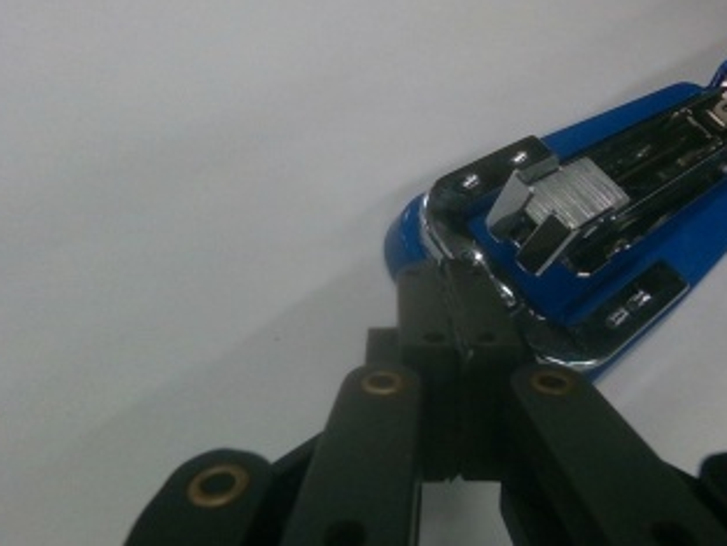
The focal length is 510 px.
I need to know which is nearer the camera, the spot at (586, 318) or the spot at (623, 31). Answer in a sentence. Looking at the spot at (586, 318) and the spot at (623, 31), what sits nearer the lens is the spot at (586, 318).
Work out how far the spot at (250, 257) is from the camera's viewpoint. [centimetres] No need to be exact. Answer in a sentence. Seen from the camera, the spot at (250, 257) lies at a depth of 11 cm.
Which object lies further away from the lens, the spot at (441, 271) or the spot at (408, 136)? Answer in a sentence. Of the spot at (441, 271) and the spot at (408, 136), the one farther from the camera is the spot at (408, 136).
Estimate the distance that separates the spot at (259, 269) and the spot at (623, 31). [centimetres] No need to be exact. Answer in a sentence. A straight line from the spot at (259, 269) to the spot at (623, 31) would be 18 cm long.
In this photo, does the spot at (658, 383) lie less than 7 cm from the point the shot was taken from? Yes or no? No
